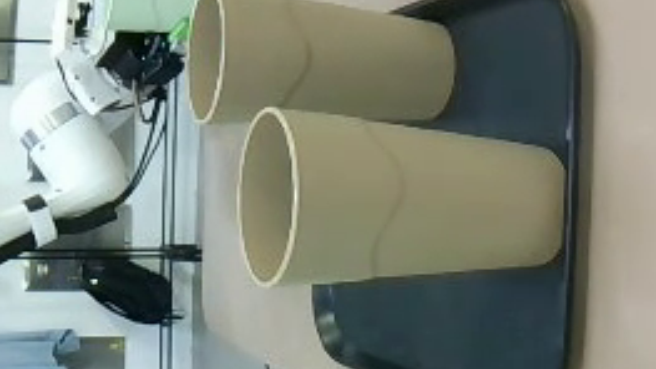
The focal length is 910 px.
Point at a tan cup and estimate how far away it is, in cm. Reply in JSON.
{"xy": [345, 200], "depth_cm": 39.8}
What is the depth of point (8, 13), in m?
3.937
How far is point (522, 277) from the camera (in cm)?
49.8
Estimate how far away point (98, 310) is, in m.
4.094
